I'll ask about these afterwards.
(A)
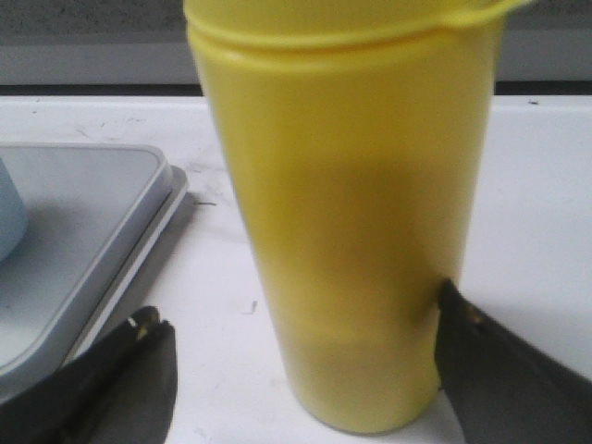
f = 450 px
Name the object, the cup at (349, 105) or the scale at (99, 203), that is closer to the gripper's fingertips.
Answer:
cup
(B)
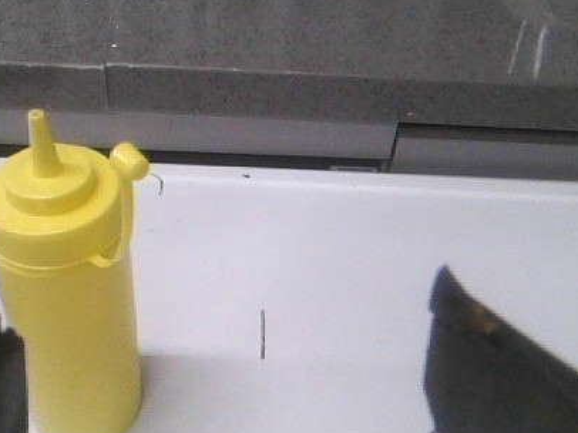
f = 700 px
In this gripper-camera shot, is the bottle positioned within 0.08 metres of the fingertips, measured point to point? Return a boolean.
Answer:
False
